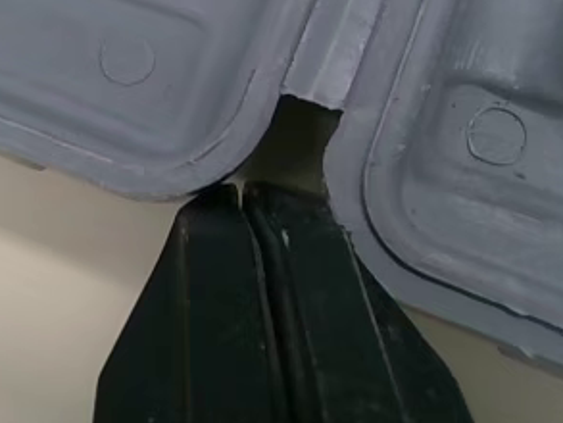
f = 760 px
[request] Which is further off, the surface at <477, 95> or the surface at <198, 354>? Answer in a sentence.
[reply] I'd go with the surface at <477, 95>.
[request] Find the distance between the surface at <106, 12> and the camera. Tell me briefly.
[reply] 10.6 cm.
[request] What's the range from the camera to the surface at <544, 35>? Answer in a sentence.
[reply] The surface at <544, 35> sits about 10.5 cm away.
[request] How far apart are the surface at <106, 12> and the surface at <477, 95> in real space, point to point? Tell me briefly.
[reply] About 5.3 cm apart.
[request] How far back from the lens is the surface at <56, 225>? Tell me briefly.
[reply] Approximately 11.0 cm.
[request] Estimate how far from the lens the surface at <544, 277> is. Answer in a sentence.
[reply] It's about 9.8 cm away.
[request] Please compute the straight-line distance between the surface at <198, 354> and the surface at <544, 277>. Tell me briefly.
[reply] Around 5.2 cm.
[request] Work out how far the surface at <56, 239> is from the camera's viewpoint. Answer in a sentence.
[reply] The camera is 10.9 cm from the surface at <56, 239>.
